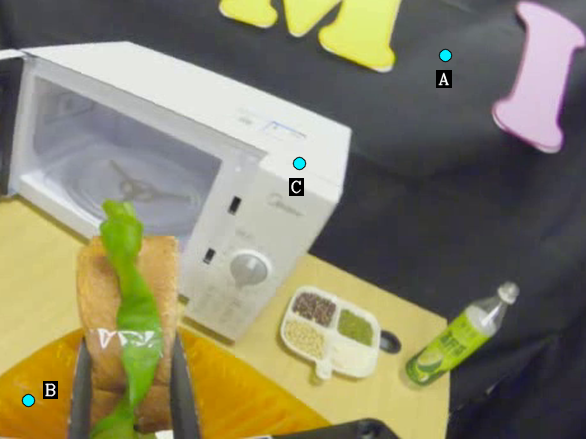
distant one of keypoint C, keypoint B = keypoint C
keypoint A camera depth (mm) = 691
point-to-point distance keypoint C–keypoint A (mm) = 484
